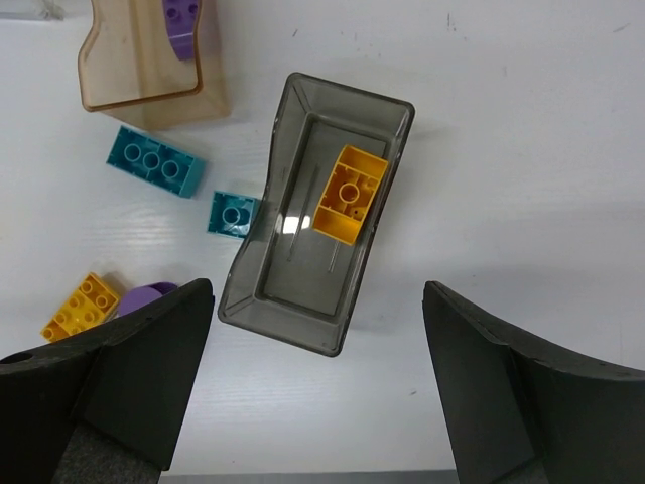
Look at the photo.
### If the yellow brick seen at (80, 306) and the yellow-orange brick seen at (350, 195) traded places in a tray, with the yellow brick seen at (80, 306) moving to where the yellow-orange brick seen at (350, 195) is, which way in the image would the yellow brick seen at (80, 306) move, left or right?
right

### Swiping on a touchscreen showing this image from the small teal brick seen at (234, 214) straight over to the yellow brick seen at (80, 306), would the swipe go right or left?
left

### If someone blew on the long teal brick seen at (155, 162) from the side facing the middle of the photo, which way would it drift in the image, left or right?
left

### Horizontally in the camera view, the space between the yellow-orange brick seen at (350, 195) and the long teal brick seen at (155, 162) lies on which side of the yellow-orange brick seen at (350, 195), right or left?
left

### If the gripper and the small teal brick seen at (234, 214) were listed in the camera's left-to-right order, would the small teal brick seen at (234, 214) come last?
no

